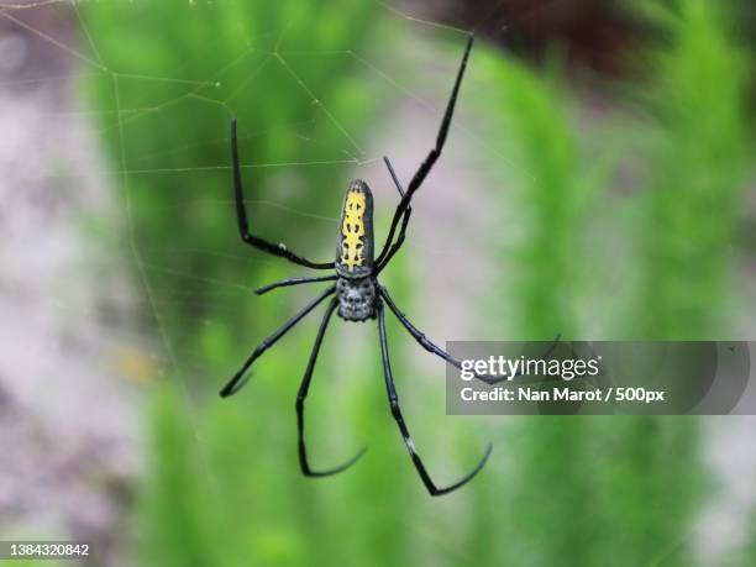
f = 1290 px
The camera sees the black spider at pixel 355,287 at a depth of 30.1 cm.
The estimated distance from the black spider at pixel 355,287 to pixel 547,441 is 6.8 cm.
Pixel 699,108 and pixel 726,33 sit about 2.0 cm from each other.
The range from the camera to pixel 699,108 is 30.6 cm.
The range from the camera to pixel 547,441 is 32.9 cm.
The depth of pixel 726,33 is 31.1 cm.
